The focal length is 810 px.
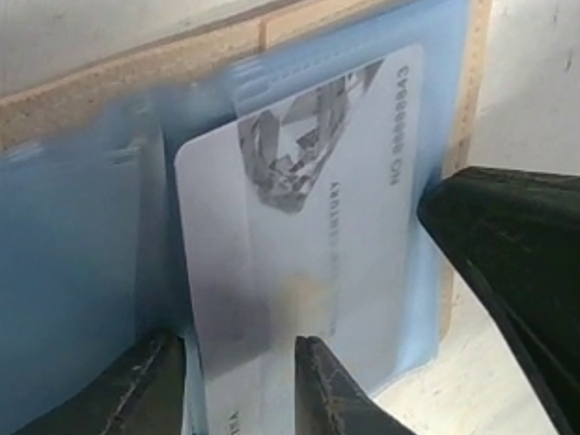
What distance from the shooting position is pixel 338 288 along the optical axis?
17.1 centimetres

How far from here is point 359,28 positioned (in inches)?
5.64

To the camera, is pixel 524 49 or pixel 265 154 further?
pixel 524 49

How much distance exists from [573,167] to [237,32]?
129 millimetres

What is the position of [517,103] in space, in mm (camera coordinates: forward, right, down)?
(193, 53, -27)

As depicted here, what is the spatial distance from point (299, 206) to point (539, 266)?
49mm

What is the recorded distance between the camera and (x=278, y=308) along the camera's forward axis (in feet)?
0.53

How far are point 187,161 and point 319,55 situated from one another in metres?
0.03

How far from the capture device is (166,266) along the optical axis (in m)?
0.14

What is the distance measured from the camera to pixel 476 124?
0.19 meters

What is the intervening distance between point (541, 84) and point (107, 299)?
118 millimetres

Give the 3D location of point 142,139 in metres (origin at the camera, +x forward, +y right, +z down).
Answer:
(0.127, -0.023, -0.012)

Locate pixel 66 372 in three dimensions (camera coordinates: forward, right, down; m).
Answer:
(0.137, -0.039, 0.027)

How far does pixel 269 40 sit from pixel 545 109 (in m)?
0.09

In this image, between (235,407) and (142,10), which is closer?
(142,10)

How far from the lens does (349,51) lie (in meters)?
0.14

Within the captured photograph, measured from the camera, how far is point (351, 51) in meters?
0.14

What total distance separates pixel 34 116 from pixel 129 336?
4.6 cm

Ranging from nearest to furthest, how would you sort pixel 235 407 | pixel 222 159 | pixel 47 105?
pixel 47 105, pixel 222 159, pixel 235 407

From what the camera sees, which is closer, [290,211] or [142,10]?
[142,10]

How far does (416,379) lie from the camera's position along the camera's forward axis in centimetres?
22.5

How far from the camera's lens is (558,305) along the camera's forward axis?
159 mm

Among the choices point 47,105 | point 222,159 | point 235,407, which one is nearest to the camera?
point 47,105
